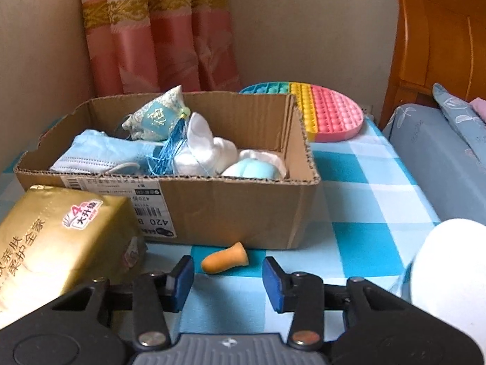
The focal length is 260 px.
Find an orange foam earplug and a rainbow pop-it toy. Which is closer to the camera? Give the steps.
Orange foam earplug: at (234, 256), depth ≈ 16.9 cm
Rainbow pop-it toy: at (332, 117), depth ≈ 33.6 cm
Comparison: 16.9 < 33.6
Closer: orange foam earplug
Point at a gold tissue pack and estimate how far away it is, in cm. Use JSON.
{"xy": [59, 239], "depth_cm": 11.9}
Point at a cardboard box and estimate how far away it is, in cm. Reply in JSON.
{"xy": [188, 210], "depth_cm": 16.4}
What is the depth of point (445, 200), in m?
0.52
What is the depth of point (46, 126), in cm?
38.7
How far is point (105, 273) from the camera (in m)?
0.13
